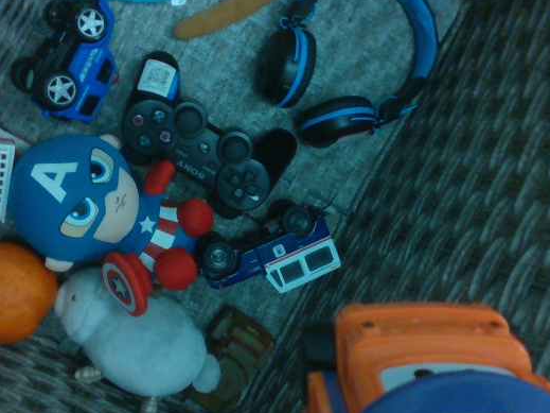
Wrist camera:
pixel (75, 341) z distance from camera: 49 centimetres
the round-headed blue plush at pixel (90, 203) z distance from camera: 45 centimetres
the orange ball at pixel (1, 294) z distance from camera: 45 centimetres
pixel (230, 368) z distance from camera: 53 centimetres
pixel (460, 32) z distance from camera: 56 centimetres
